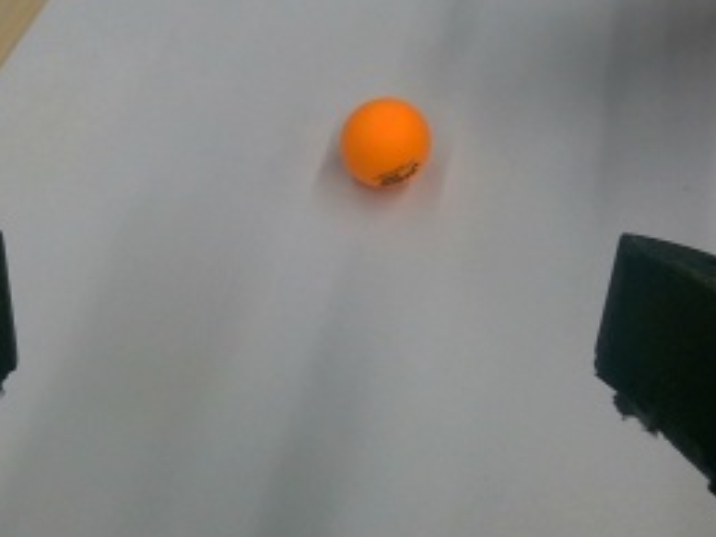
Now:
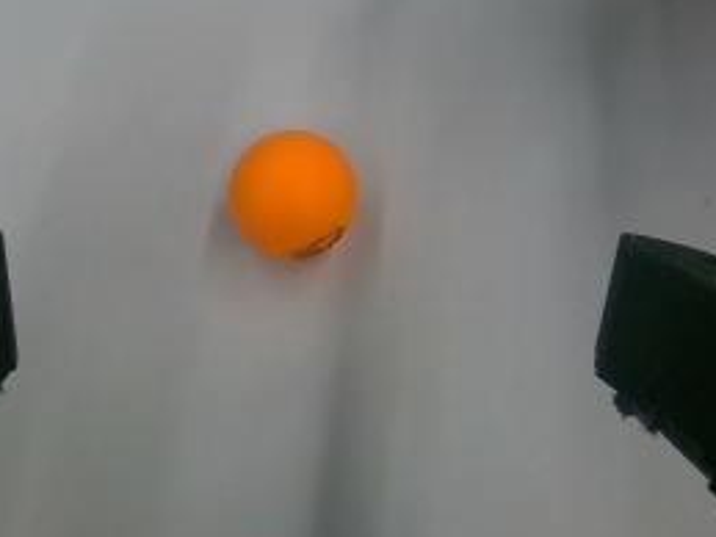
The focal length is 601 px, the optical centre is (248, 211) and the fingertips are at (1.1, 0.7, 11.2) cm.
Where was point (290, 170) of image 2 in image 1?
[384, 120]
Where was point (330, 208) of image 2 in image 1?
[409, 148]
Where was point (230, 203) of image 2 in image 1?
[340, 142]
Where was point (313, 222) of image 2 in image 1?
[396, 156]
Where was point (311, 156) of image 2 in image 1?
[399, 113]
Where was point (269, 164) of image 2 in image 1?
[370, 117]
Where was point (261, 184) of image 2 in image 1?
[363, 129]
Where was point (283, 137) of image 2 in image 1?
[382, 101]
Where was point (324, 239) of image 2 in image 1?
[403, 168]
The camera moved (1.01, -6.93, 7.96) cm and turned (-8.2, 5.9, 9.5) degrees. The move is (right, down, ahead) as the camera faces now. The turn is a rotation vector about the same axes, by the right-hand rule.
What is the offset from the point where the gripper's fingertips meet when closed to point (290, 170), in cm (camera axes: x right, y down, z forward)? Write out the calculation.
Same point in image 1: (384, 120)
Lens distortion: small
Corrected for the turn = (384, 120) rotated by (8.2, -5.9, -9.5) degrees = (300, 15)
Disparity in y = 15 - 170 = -155 px
Pixels from centre = 15 - 211 = -196 px
Depth = (focal length * move down - pixels from centre * move ahead) / disparity = (601 * (-6.93) - (-196) * 7.96) / (-155) = (-4164.93 - (-1560.16)) / (-155) = -2604.77 / (-155) = 16.8 cm
Right of the camera = (x - centre x) * depth / focal length = (290 - 248) * 16.8 / 601 = 1.2 cm
Down from the camera = (y - centre y) * depth / focal length = (170 - 211) * 16.8 / 601 = -1.1 cm
From the fingertips = (right, down, depth) - fingertips = (1.2, -1.1, 16.8) - (1.1, 0.7, 11.2) = (0.1, -1.8, 5.6) cm
Would the fingertips close on that exact spot? no
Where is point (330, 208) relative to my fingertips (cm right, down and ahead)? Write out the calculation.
Same point in image 1: (409, 148)
Lens distortion: small
Corrected for the turn = (409, 148) rotated by (8.2, -5.9, -9.5) degrees = (328, 41)
Disparity in y = 41 - 208 = -167 px
Pixels from centre = 41 - 211 = -170 px
Depth = (focal length * move down - pixels from centre * move ahead) / disparity = (601 * (-6.93) - (-170) * 7.96) / (-167) = (-4164.93 - (-1353.2)) / (-167) = -2811.73 / (-167) = 16.8 cm
Right of the camera = (x - centre x) * depth / focal length = (330 - 248) * 16.8 / 601 = 2.3 cm
Down from the camera = (y - centre y) * depth / focal length = (208 - 211) * 16.8 / 601 = -0.1 cm
From the fingertips = (right, down, depth) - fingertips = (2.3, -0.1, 16.8) - (1.1, 0.7, 11.2) = (1.2, -0.8, 5.6) cm
Would the fingertips close on that exact spot? no
